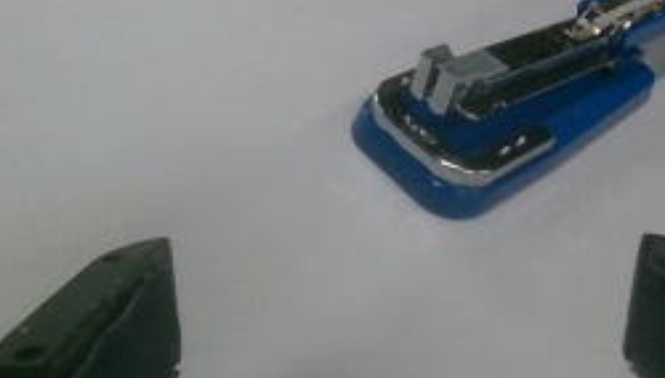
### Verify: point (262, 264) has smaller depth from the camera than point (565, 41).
yes

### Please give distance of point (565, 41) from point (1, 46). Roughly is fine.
205 millimeters

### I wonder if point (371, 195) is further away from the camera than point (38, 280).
yes

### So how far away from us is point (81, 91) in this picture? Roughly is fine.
206 millimeters

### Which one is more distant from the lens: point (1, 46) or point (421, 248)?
point (1, 46)

